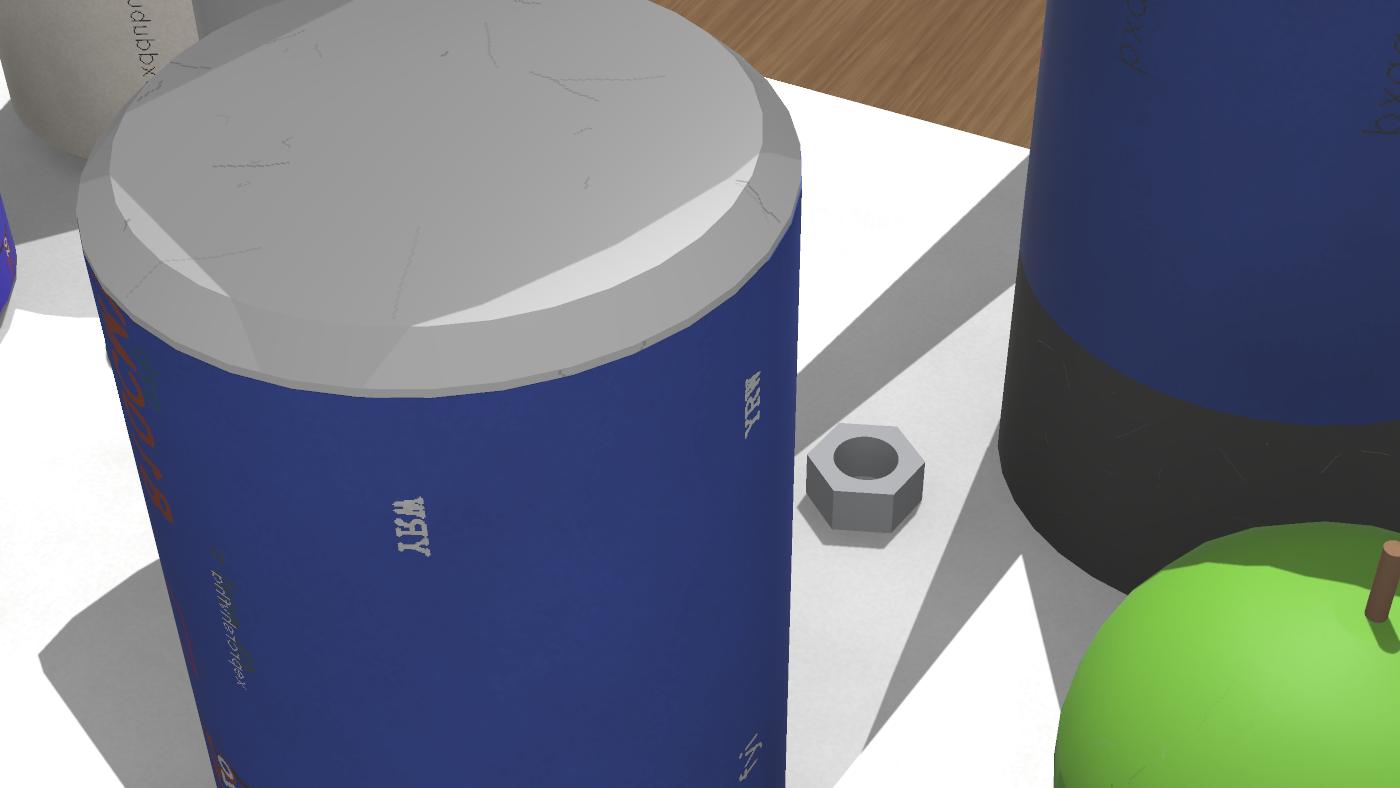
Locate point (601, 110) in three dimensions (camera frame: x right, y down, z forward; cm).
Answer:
(-1.0, -2.9, 21.1)

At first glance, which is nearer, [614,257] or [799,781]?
[614,257]

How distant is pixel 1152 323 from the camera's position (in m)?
0.279

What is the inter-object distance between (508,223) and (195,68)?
4.6cm

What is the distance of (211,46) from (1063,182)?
0.121 meters

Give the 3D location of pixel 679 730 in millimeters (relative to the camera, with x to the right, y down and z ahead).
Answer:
(-2, 37, 226)

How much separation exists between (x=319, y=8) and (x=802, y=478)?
131 mm

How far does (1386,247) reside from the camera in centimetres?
26.0

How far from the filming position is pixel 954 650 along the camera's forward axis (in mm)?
302

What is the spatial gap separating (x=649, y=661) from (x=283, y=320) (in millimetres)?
56

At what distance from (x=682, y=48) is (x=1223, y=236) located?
84 mm

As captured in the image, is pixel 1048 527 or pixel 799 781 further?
pixel 1048 527

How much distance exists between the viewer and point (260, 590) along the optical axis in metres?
0.207

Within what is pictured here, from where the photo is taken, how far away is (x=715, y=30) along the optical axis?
1724mm

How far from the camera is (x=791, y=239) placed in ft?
0.675

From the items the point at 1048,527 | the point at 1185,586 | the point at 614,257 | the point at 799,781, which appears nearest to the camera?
the point at 614,257

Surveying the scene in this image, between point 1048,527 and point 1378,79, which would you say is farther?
point 1048,527

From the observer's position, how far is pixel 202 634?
0.222 meters

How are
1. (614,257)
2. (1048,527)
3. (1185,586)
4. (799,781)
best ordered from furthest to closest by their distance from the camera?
1. (1048,527)
2. (799,781)
3. (1185,586)
4. (614,257)

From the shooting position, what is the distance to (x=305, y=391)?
18.5 cm

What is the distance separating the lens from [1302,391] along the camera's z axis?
0.904 feet

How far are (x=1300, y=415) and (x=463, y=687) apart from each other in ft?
0.423

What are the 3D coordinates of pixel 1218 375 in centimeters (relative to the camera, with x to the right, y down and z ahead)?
(7.0, -0.2, 27.8)
